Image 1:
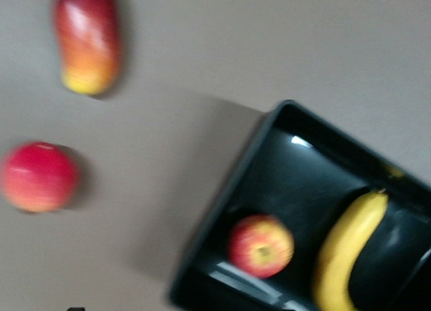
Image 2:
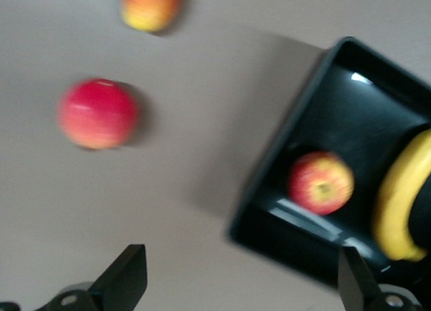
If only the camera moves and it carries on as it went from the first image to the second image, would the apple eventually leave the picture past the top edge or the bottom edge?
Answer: The top edge.
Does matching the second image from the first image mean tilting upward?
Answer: No.
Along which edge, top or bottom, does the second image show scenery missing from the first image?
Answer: Bottom.
